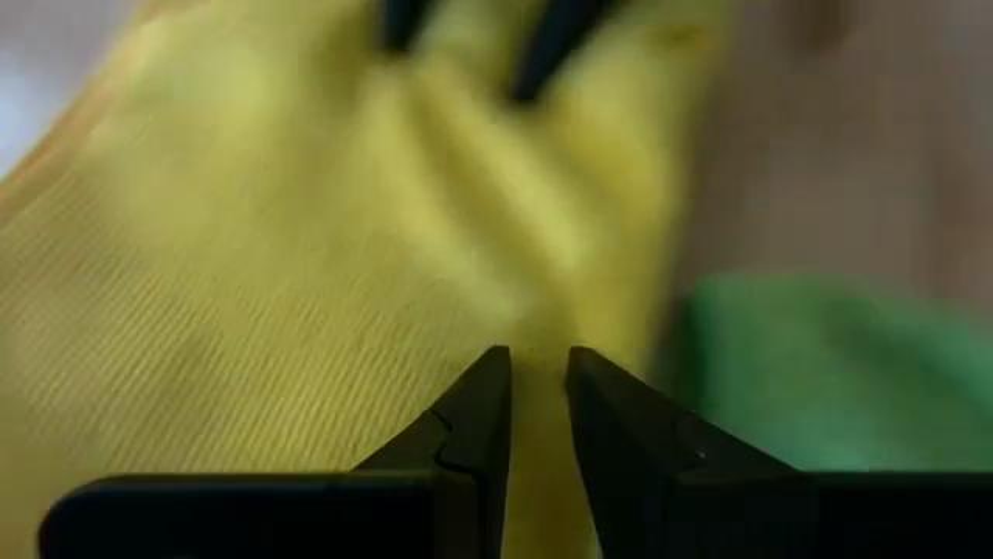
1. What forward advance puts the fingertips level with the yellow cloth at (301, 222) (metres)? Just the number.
0.020
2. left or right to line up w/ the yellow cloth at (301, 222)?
left
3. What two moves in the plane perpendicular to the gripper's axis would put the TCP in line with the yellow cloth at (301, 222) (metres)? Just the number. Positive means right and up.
(-0.057, 0.028)
